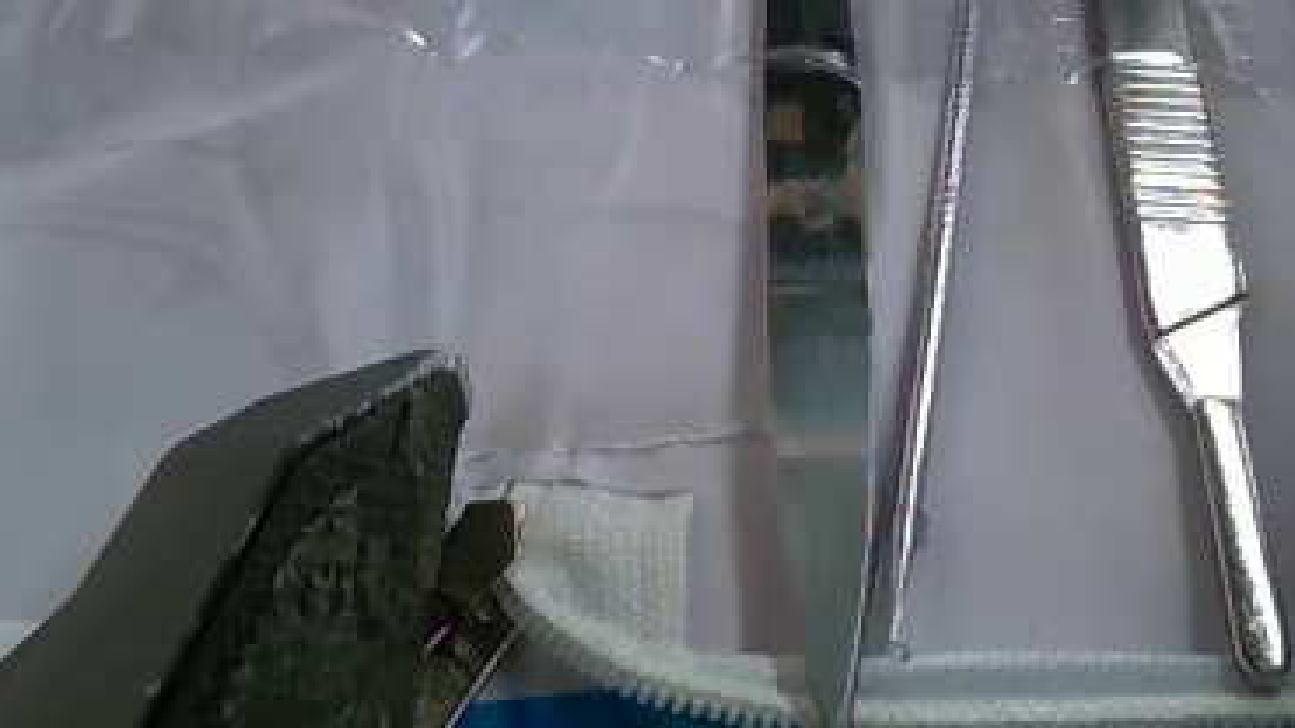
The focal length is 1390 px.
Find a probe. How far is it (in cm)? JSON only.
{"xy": [929, 257], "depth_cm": 12.3}
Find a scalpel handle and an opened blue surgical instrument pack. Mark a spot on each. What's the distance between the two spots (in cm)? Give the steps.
Scalpel handle: at (1156, 187), depth ≈ 12.8 cm
Opened blue surgical instrument pack: at (320, 148), depth ≈ 13.3 cm
Difference across the image ≈ 7.9 cm
Depth difference = 13.3 − 12.8 = 0.5 cm
Distance = √(difference across the image² + depth difference²) = √(7.9² + 0.5²) = 7.9 cm
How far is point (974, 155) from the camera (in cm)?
13.2
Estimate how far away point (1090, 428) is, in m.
0.109
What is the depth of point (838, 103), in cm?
13.4
